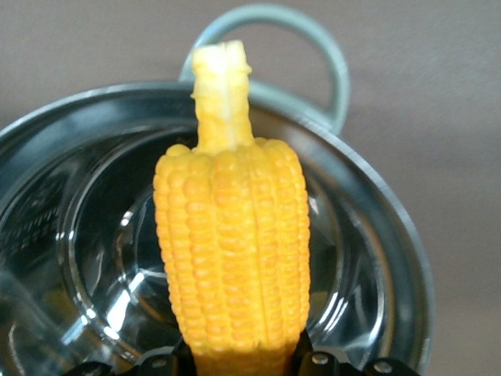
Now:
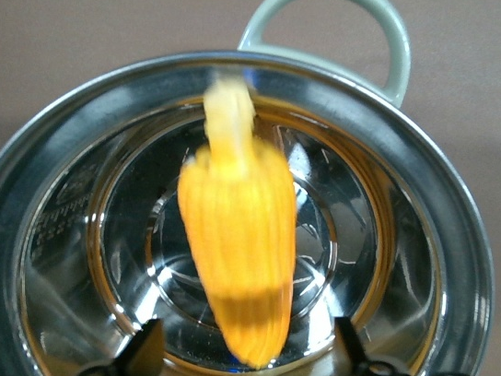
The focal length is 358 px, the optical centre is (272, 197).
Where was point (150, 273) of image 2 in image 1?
[121, 280]
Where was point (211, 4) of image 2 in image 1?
[178, 20]
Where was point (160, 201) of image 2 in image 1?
[128, 213]
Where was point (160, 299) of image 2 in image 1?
[131, 304]
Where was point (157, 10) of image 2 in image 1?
[125, 26]
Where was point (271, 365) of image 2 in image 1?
hidden
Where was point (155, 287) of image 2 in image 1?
[126, 293]
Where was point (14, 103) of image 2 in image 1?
out of view
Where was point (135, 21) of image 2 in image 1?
[105, 37]
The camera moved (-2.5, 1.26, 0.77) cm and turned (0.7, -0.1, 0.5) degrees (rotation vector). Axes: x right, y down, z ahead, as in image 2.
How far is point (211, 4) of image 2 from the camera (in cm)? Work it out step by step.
Match in image 1: (178, 20)
Lens distortion: small
With the camera's turn undone = (178, 20) rotated by (-0.7, 0.1, -0.5) degrees = (178, 26)
Shift in x = 178 - 211 = -33 px
Pixels from centre = 178 - 272 = -94 px
Depth = (focal length * move right - pixels from centre * move ahead) / shift = (358 * (-2.5) - (-94) * 0.77) / (-33) = (-895 - (-72.38)) / (-33) = -822.62 / (-33) = 24.9 cm
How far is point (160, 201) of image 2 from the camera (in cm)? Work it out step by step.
Match in image 1: (128, 213)
Lens distortion: small
With the camera's turn undone = (128, 213) rotated by (-0.7, 0.1, -0.5) degrees = (129, 219)
Shift in x = 129 - 160 = -31 px
Pixels from centre = 129 - 272 = -143 px
Depth = (focal length * move right - pixels from centre * move ahead) / shift = (358 * (-2.5) - (-143) * 0.77) / (-31) = (-895 - (-110.11)) / (-31) = -784.89 / (-31) = 25.3 cm
